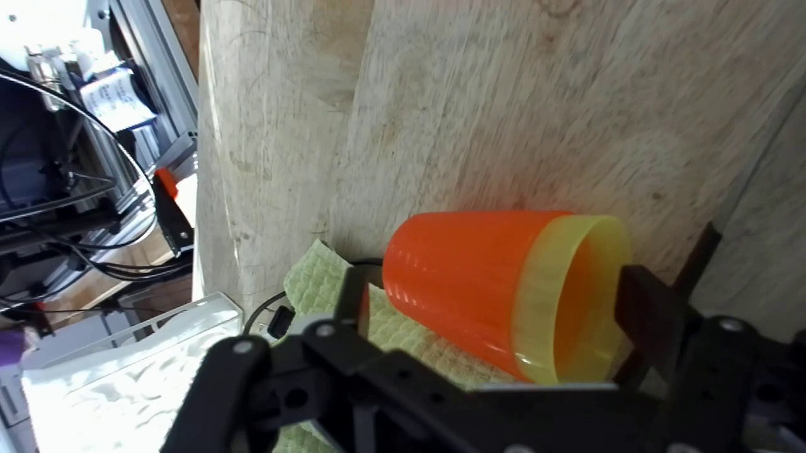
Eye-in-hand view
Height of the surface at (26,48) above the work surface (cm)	3
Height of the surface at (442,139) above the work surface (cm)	0
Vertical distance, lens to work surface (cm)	21
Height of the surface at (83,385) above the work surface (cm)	14
